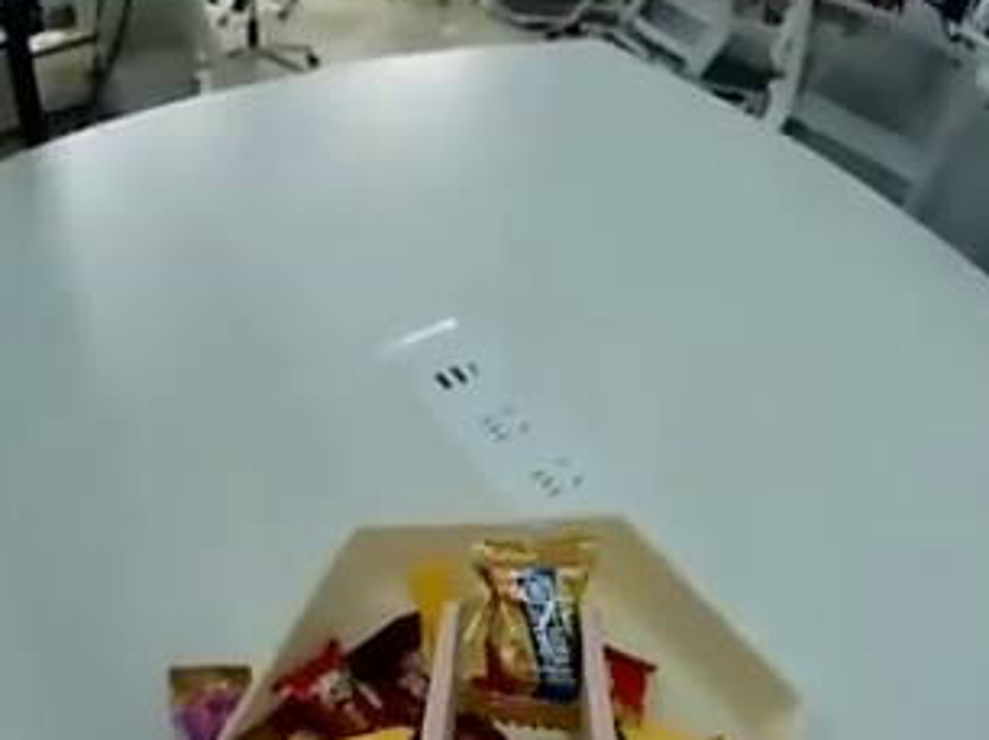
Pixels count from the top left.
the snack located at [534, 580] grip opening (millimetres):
19
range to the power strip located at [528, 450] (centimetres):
35
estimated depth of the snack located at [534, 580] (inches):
6
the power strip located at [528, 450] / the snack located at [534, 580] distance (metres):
0.21
